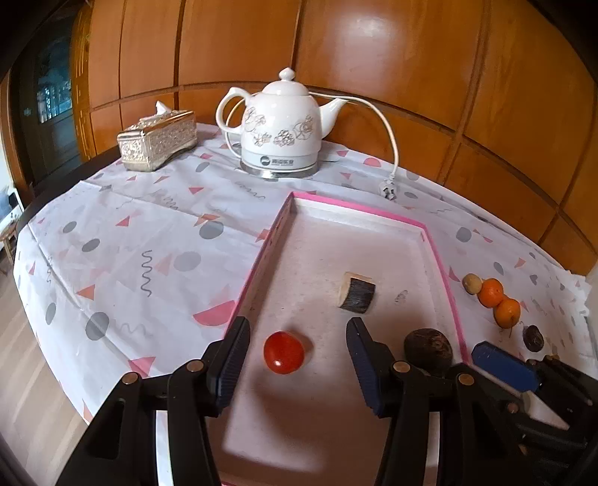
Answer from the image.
(1) Is it a mistake to think the red round fruit near 283,350 is smaller in real life than the silver tissue box near 159,137?
Solution: no
(2) Where, right or left, would the silver tissue box near 159,137 be in a left-right mirrored copy of the picture?
Solution: right
